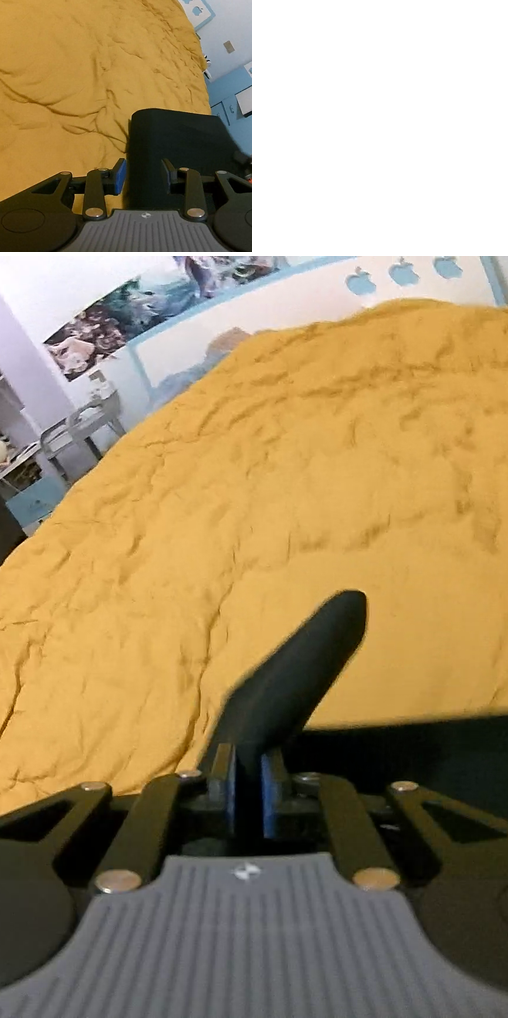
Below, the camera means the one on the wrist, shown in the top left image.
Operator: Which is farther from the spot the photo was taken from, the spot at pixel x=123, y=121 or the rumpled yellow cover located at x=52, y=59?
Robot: The spot at pixel x=123, y=121
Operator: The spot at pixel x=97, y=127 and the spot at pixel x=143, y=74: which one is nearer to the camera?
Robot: The spot at pixel x=97, y=127
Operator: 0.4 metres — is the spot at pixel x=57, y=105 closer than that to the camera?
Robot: Yes
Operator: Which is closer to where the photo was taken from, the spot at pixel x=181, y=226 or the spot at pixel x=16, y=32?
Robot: The spot at pixel x=181, y=226
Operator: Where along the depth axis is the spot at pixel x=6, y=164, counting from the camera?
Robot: Roughly 0.160 metres
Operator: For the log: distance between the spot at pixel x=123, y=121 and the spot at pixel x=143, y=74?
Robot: Roughly 0.207 metres
